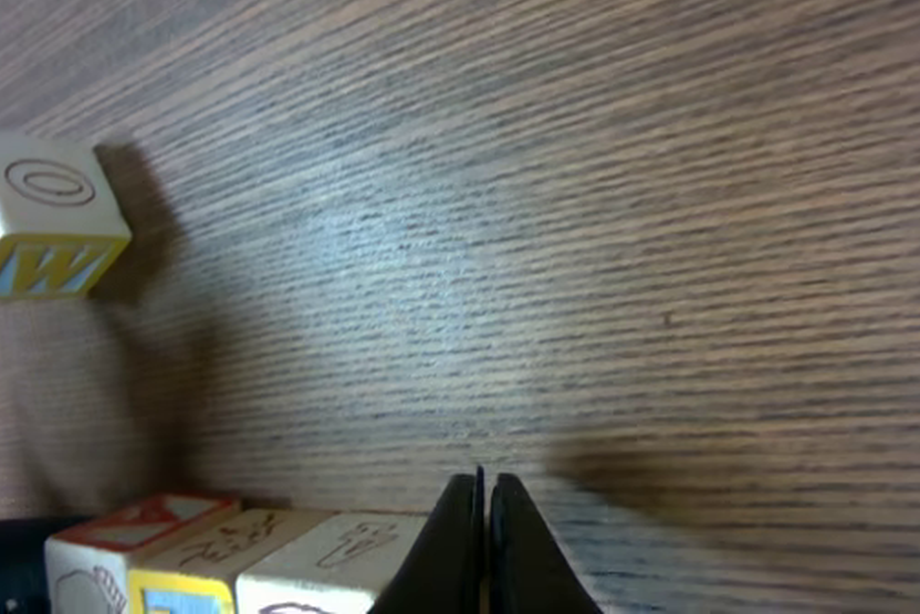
> Figure out the distance from the fingertips to the plain cube at pixel (x=327, y=574). In inches, please.
1.2 in
> I'm aiming for the football-and-O cube at pixel (x=26, y=231): left or right from here?
Left
> How far does the hand have to reach forward to get level with the football-and-O cube at pixel (x=26, y=231) (inches)?
2.0 in
